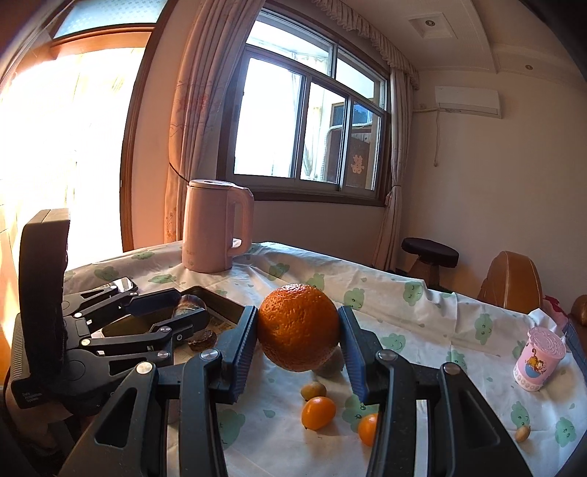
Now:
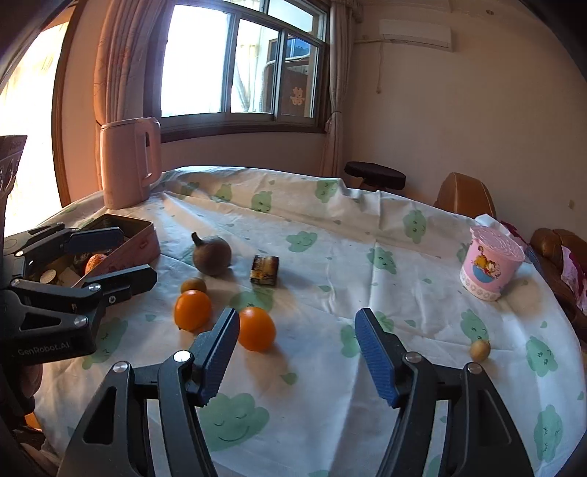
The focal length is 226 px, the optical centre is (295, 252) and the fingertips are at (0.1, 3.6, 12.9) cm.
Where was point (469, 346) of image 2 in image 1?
[515, 431]
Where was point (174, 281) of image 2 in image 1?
[286, 378]
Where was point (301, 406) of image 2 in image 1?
out of view
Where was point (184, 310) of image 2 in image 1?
[313, 414]
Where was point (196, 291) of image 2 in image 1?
[322, 397]
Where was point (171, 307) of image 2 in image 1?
[294, 406]
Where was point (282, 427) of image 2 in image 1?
out of view
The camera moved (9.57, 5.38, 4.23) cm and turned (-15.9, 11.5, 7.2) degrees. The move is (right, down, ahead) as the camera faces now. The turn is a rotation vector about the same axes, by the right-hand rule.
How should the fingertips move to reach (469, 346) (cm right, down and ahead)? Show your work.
Match in image 1: (515, 431)
Lens distortion: too large to triangulate
Estimated depth ≈ 17.9 cm
Right of the camera ≈ 19.4 cm
Down from the camera ≈ 10.5 cm
From the fingertips = (right, down, depth) - fingertips = (19.4, 10.5, 17.9) - (0.1, 3.6, 12.9) = (19.3, 6.9, 5.0) cm
Between the fingers? no
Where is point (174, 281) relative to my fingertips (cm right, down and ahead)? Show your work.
Match in image 1: (286, 378)
Lens distortion: too large to triangulate
Estimated depth ≈ 24.0 cm
Right of the camera ≈ -14.5 cm
Down from the camera ≈ 3.4 cm
From the fingertips = (right, down, depth) - fingertips = (-14.5, 3.4, 24.0) - (0.1, 3.6, 12.9) = (-14.6, -0.2, 11.1) cm
Between the fingers? no
